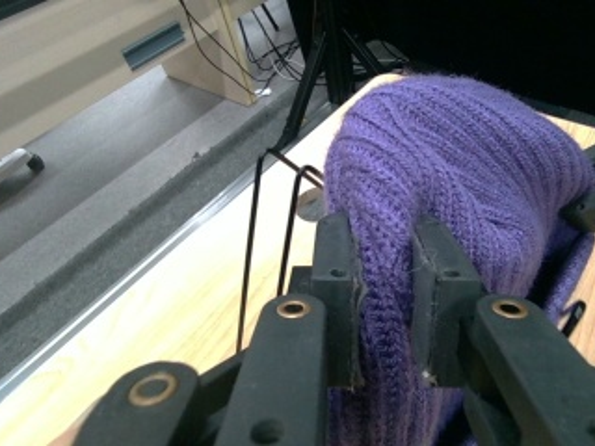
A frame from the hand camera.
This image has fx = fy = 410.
Measure how far the surface at x=145, y=32 and the surface at x=75, y=91 are from each other. ~27 centimeters
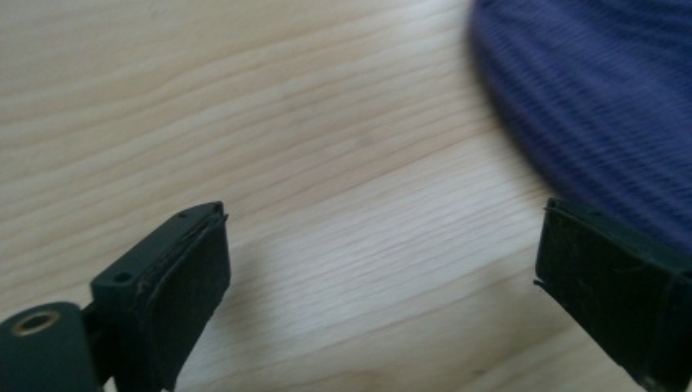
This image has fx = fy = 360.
Measure how far the surface at x=100, y=165 and the surface at x=586, y=239 are from each other. ~15 centimeters
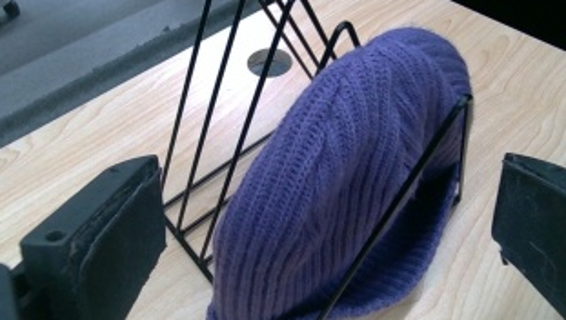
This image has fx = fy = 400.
Measure how far the surface at x=126, y=2 and the surface at x=97, y=30 are from each other. ~18 centimeters
